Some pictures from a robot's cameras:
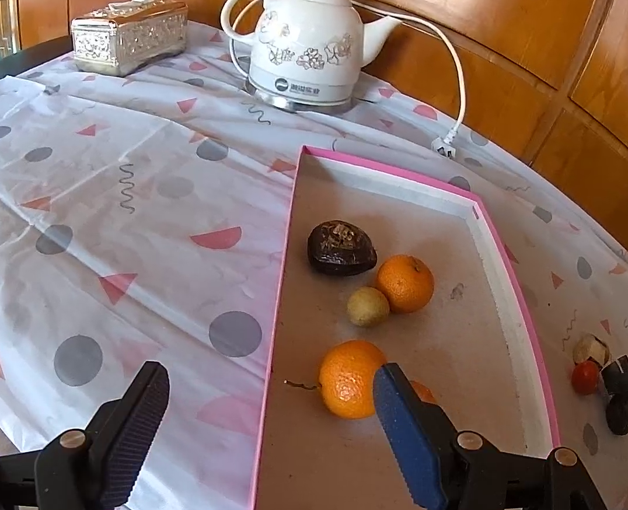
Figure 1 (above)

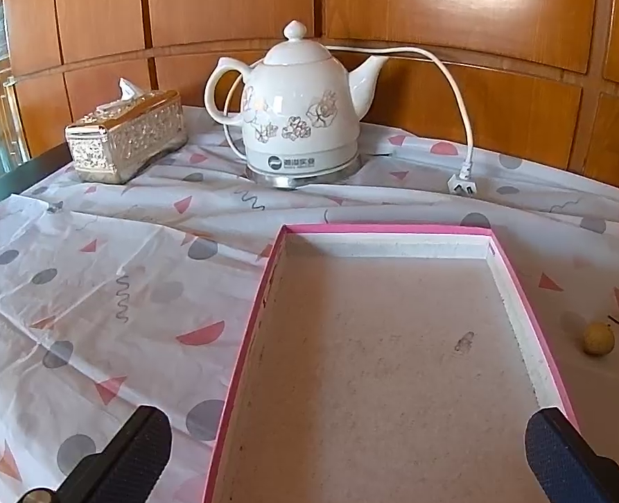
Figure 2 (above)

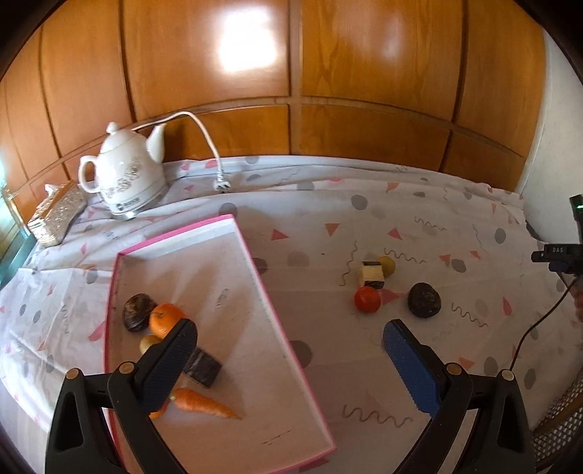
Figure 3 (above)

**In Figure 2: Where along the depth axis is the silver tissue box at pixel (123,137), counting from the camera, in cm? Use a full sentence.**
The silver tissue box at pixel (123,137) lies at roughly 56.1 centimeters from the camera.

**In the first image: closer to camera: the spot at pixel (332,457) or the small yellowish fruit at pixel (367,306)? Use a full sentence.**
Between the spot at pixel (332,457) and the small yellowish fruit at pixel (367,306), the lens is nearest to the spot at pixel (332,457).

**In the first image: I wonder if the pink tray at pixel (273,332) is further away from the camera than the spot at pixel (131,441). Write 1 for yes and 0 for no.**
1

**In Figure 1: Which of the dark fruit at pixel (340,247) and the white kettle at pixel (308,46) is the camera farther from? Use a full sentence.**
Given the dark fruit at pixel (340,247) and the white kettle at pixel (308,46), the farther one from the lens is the white kettle.

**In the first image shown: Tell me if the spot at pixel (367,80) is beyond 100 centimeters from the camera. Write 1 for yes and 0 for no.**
0

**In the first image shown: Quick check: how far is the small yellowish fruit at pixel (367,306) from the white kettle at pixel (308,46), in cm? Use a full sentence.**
The real-world distance between the small yellowish fruit at pixel (367,306) and the white kettle at pixel (308,46) is approximately 32.2 centimeters.

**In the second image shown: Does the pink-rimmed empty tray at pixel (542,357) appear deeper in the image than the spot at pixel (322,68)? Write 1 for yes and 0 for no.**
0

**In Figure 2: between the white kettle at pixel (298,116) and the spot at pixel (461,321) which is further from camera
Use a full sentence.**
Of the white kettle at pixel (298,116) and the spot at pixel (461,321), the one farther from the camera is the white kettle at pixel (298,116).

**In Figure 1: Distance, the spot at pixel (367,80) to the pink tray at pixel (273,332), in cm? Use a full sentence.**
Going straight from the spot at pixel (367,80) to the pink tray at pixel (273,332) covers 47.0 centimeters.

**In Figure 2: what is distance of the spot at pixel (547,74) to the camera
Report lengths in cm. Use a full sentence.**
The camera's distance to the spot at pixel (547,74) comes out to 44.6 centimeters.

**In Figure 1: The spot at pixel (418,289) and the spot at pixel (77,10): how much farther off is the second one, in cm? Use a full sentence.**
Along the optical axis, the spot at pixel (77,10) is offset behind the spot at pixel (418,289) by 41.1 centimeters.

